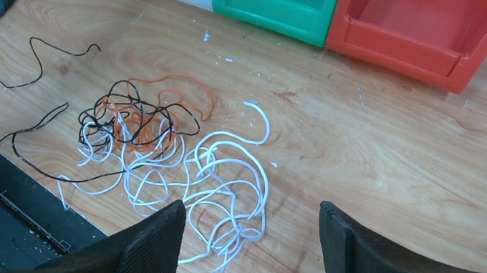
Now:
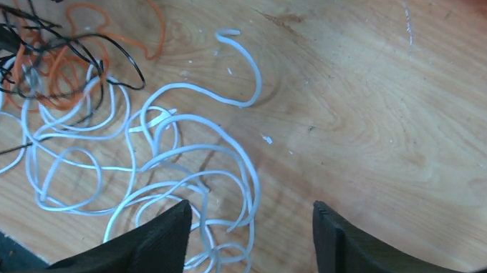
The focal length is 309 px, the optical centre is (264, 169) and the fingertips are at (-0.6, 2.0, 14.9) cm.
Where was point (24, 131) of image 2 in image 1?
[122, 163]
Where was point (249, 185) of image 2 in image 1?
[262, 192]
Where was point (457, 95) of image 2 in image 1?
[394, 134]
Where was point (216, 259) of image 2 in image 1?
[240, 242]
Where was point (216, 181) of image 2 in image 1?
[241, 191]
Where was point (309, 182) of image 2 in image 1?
[302, 191]
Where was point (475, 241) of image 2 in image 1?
[416, 227]
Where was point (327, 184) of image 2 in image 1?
[314, 192]
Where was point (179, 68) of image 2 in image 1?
[220, 124]
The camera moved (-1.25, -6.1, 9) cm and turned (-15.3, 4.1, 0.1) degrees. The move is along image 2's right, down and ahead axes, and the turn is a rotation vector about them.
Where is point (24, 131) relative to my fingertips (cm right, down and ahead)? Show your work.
Same point in image 1: (122, 163)
Lens distortion: small
Corrected for the turn = (122, 163) rotated by (15.3, -4.1, -0.1) degrees = (87, 76)
Disparity in x = 87 - 24 = 63 px
Pixels from centre = 87 - 264 = -177 px
Depth = (focal length * move right - pixels from centre * move ahead) / disparity = (309 * (-1.25) - (-177) * 9) / 63 = (-386.25 - (-1593)) / 63 = 1206.75 / 63 = 19.2 cm
Right of the camera: about -15.2 cm
Down from the camera: about -2.4 cm
Offset = (right, down, depth) - fingertips = (-15.2, -2.4, 19.2) - (-0.6, 2.0, 14.9) = (-14.6, -4.4, 4.3) cm
Would closing now pinch that exact spot? no
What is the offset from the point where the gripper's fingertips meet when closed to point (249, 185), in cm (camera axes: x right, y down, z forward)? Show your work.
Same point in image 1: (262, 192)
Lens distortion: small
Corrected for the turn = (262, 192) rotated by (15.3, -4.1, -0.1) degrees = (239, 109)
Disparity in y = 109 - 185 = -76 px
Pixels from centre = 109 - 169 = -60 px
Depth = (focal length * move down - pixels from centre * move ahead) / disparity = (309 * (-6.1) - (-60) * 9) / (-76) = (-1884.9 - (-540)) / (-76) = -1344.9 / (-76) = 17.7 cm
Right of the camera = (x - centre x) * depth / focal length = (249 - 264) * 17.7 / 309 = -0.9 cm
Down from the camera = (y - centre y) * depth / focal length = (185 - 169) * 17.7 / 309 = 0.9 cm
Offset = (right, down, depth) - fingertips = (-0.9, 0.9, 17.7) - (-0.6, 2.0, 14.9) = (-0.3, -1.1, 2.8) cm
Would closing now pinch that exact spot? no
